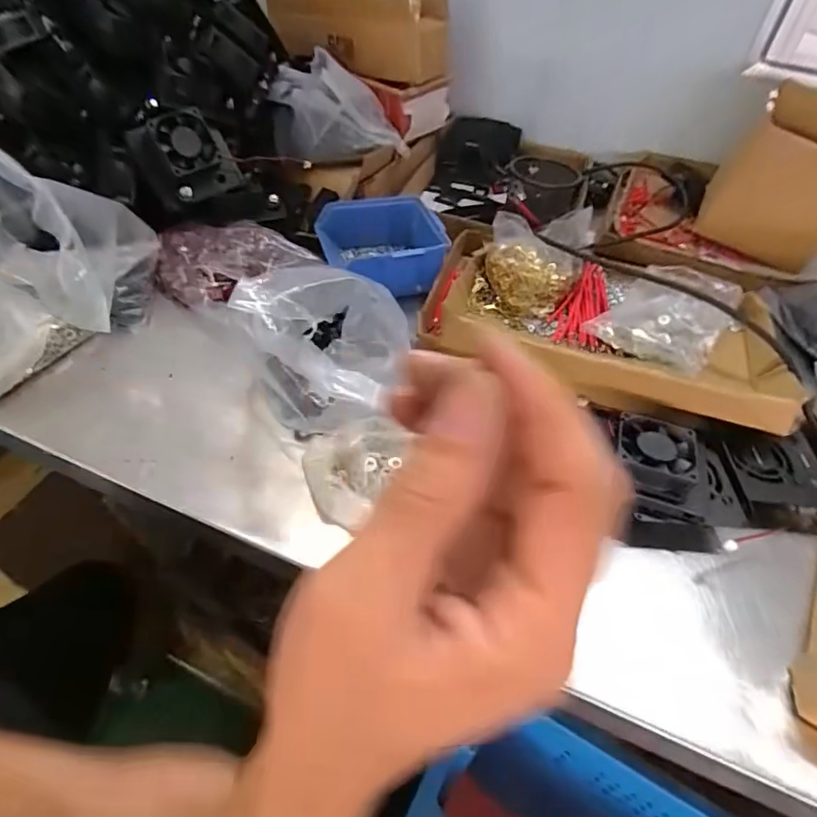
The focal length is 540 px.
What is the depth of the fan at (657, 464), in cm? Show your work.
Opposite edges: (657, 420), (657, 497)
True size ≈ 6.2 cm
Size in the image = 497 - 420 = 77 px
Distance from the camera = focal length × true size / size in the image = 540 × 6.2 / 77 = 43.5 cm
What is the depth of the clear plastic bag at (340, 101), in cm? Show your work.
Opposite edges: (274, 137), (402, 137)
True size ≈ 16.9 cm
Size in the image = 402 - 274 = 128 px
Distance from the camera = focal length × true size / size in the image = 540 × 16.9 / 128 = 71.3 cm
